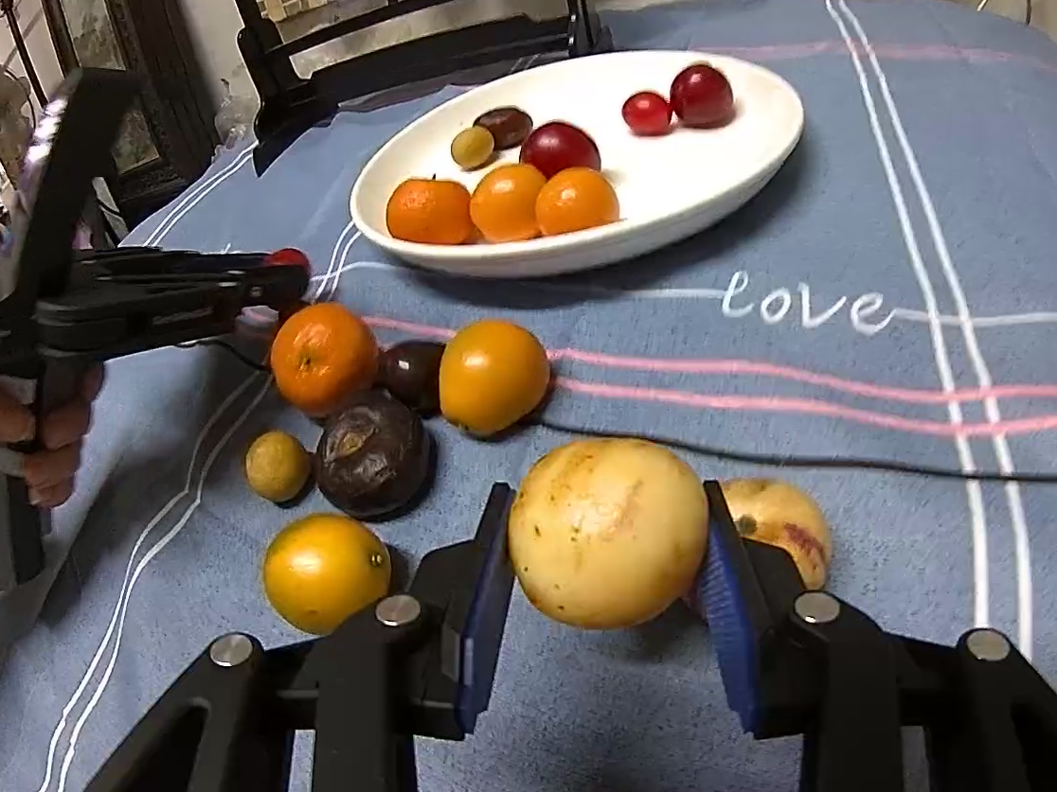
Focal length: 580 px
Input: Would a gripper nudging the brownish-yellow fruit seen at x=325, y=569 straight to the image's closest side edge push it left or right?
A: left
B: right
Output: A: left
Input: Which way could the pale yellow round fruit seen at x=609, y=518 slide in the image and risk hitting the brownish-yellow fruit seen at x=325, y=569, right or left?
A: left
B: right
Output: A: left
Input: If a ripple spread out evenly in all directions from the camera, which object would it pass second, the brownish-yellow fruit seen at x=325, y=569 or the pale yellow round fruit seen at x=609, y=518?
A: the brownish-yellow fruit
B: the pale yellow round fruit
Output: A: the brownish-yellow fruit
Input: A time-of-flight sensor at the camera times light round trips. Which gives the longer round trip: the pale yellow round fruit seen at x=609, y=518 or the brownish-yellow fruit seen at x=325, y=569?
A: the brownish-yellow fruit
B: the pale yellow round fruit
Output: A: the brownish-yellow fruit
